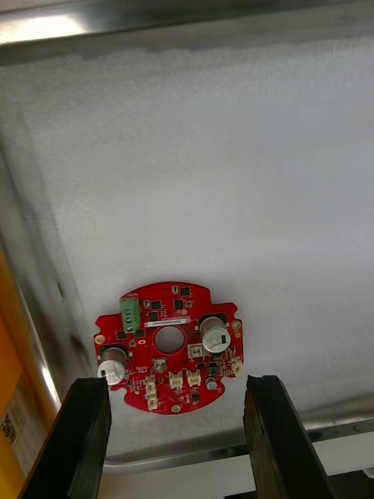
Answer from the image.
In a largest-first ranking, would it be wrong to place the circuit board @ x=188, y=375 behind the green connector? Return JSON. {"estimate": "yes"}
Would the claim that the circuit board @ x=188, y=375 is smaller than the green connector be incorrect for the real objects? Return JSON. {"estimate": "yes"}
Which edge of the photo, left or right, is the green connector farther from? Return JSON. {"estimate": "right"}
